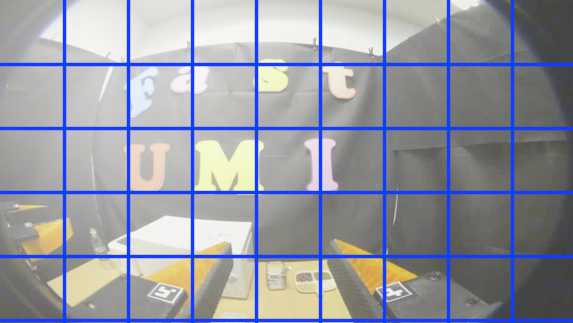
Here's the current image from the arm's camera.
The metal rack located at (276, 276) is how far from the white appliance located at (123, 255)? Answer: 23.9 inches.
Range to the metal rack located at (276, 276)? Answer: 24.6 inches.
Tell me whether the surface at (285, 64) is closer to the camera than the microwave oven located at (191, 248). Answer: No.
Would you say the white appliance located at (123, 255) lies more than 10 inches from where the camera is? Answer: Yes.
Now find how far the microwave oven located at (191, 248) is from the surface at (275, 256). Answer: 22.4 inches.
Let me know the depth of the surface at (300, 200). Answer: 37.4 inches.
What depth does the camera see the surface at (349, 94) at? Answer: 40.1 inches.
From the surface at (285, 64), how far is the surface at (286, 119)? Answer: 15.5 inches.
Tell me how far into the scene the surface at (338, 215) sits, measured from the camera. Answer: 38.1 inches.
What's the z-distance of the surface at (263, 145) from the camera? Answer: 38.5 inches.
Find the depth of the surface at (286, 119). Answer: 39.1 inches.
